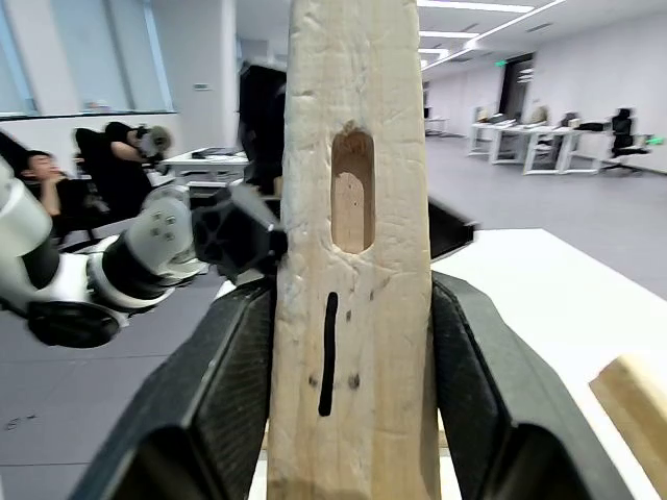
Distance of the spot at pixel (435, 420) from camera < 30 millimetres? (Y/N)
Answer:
N
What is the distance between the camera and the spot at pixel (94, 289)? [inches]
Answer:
9.9 inches
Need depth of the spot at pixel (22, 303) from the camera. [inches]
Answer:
9.4 inches
